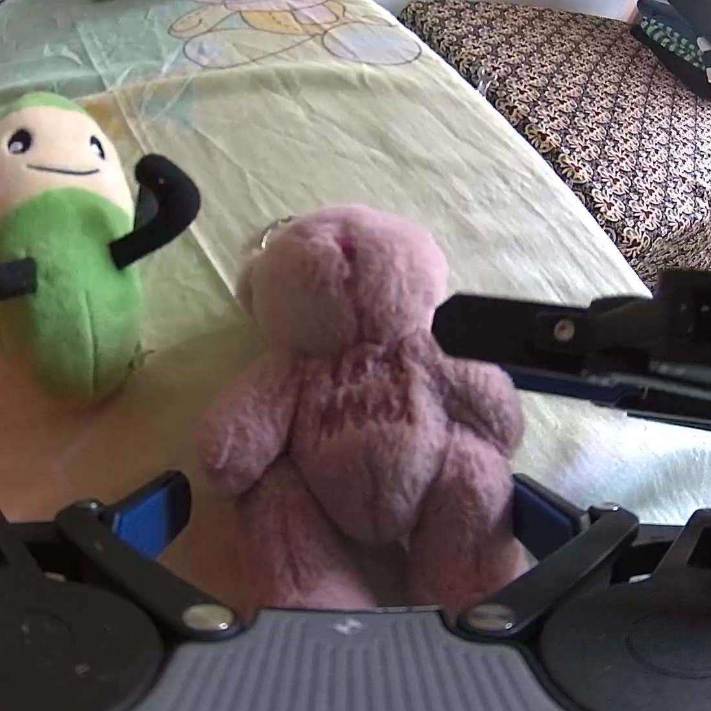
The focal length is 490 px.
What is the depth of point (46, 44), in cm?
26.0
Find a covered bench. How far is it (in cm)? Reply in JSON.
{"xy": [615, 122], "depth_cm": 48.6}
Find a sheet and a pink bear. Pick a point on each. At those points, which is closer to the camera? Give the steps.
Sheet: at (337, 122), depth ≈ 23.5 cm
Pink bear: at (362, 382), depth ≈ 13.1 cm
Depths: 13.1 < 23.5
Closer: pink bear
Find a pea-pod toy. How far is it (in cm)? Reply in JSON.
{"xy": [57, 266], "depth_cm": 12.4}
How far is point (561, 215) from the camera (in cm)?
22.6
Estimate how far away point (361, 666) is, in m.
0.051
